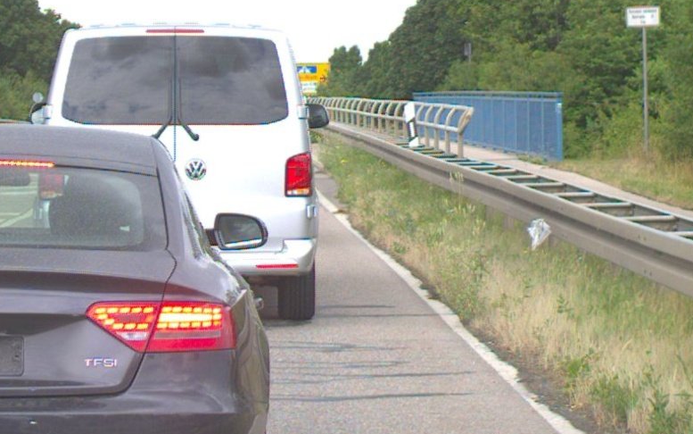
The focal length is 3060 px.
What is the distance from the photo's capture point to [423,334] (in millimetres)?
19244

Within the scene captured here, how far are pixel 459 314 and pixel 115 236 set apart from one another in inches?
465

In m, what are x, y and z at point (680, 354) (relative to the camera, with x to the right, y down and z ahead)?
(1.64, 0.67, 15.07)

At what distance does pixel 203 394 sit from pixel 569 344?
866 cm

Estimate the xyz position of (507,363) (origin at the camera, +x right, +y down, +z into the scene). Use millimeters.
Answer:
(921, 825, 17495)

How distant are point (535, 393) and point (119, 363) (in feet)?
24.2

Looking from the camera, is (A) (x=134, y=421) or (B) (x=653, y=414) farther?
(B) (x=653, y=414)

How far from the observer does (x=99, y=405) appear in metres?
8.52

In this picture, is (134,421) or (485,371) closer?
(134,421)

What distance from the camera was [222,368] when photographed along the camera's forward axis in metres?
8.68

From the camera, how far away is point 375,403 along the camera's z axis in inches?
602

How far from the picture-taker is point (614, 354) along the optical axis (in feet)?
52.4

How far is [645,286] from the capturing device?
1894 cm

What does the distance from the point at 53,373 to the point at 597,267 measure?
12.8 m

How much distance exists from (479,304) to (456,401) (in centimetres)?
435

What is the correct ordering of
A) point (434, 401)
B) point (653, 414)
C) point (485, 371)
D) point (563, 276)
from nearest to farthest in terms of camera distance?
point (653, 414)
point (434, 401)
point (485, 371)
point (563, 276)

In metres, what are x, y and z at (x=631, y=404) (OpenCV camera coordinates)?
(1.26, 0.82, 13.65)

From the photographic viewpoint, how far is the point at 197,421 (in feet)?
27.9

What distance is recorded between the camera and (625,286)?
18687mm

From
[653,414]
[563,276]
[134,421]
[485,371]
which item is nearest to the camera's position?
[134,421]

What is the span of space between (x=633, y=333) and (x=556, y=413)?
5.63 feet

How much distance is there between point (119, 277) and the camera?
862 centimetres

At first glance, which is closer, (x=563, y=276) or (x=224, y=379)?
(x=224, y=379)
